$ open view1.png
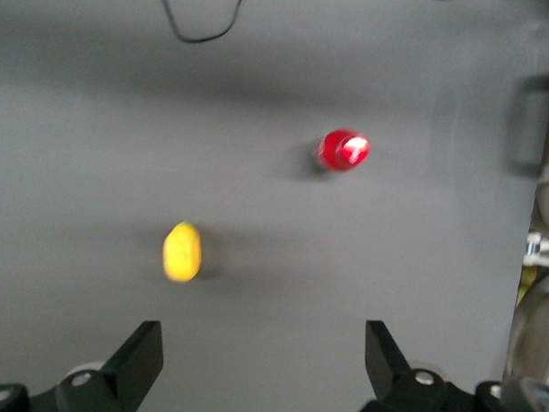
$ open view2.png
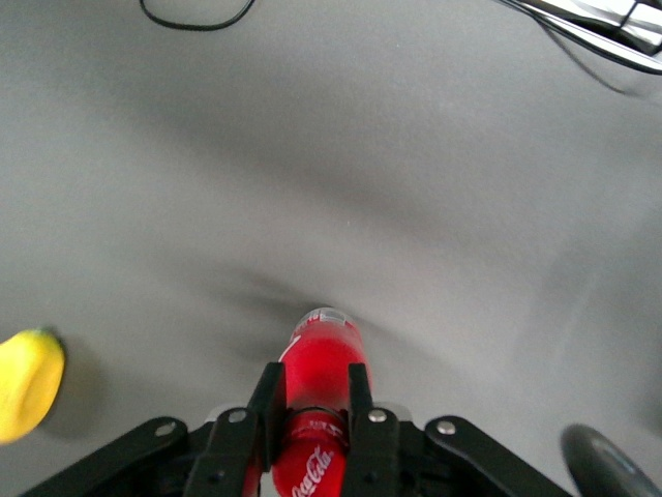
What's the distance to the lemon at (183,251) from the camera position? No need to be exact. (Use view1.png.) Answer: 492 millimeters
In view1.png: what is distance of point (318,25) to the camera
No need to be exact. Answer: 496 millimeters
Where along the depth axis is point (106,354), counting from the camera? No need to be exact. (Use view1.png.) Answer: 566 millimeters
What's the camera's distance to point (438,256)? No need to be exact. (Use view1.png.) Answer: 543 millimeters
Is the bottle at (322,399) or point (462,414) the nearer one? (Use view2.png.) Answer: The bottle at (322,399)
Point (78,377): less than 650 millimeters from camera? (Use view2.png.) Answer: Yes
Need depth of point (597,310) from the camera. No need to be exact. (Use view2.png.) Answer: 326 millimeters
